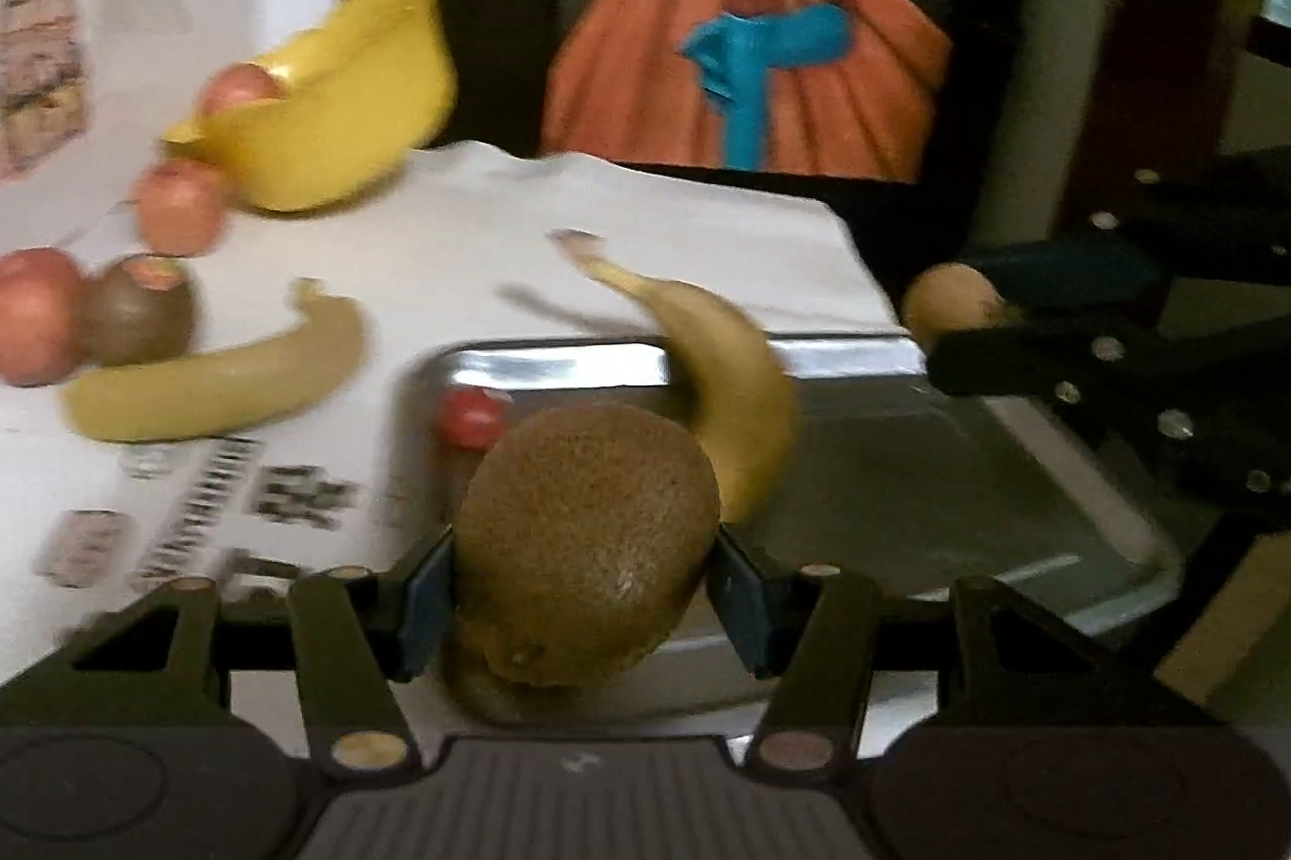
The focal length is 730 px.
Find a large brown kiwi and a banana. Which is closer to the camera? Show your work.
Large brown kiwi: at (590, 517), depth ≈ 13.3 cm
Banana: at (209, 393), depth ≈ 25.6 cm
Depths: 13.3 < 25.6
Closer: large brown kiwi
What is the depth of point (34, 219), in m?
0.308
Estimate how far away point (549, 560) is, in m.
0.129
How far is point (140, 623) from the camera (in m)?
0.080
